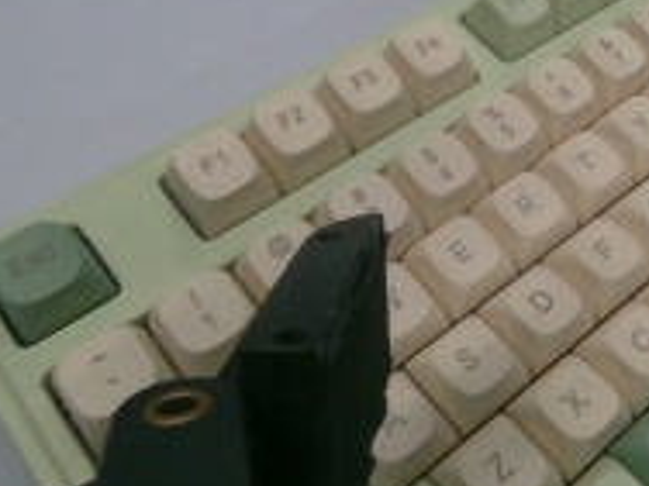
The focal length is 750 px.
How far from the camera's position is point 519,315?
0.470 ft

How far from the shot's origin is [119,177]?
0.565 ft

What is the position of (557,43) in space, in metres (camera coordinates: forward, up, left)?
(0.187, 0.052, -0.060)

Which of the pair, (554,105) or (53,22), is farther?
(53,22)

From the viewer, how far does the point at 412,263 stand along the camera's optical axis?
153 mm

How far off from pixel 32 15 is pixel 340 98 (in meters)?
0.13

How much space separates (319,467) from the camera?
0.07 metres

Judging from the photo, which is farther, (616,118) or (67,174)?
(67,174)

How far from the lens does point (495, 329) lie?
0.14 meters

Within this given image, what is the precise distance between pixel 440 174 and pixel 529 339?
41mm

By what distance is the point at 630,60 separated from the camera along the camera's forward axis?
17.5cm

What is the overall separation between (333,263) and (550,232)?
0.263 feet

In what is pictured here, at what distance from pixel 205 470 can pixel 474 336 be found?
0.09m

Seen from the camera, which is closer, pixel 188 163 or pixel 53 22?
pixel 188 163

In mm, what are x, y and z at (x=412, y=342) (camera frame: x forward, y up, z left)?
(145, -19, -17)

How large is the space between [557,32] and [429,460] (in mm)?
117

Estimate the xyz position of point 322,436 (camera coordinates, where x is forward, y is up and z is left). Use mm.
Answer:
(74, -19, 0)

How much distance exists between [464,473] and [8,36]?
197mm

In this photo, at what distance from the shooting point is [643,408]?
0.14 meters

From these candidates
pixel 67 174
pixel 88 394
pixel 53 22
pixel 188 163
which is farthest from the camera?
pixel 53 22

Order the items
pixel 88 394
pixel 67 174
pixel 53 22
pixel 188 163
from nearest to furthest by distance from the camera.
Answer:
pixel 88 394 → pixel 188 163 → pixel 67 174 → pixel 53 22

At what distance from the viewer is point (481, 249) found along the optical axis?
0.499ft

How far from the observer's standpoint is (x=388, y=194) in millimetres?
158
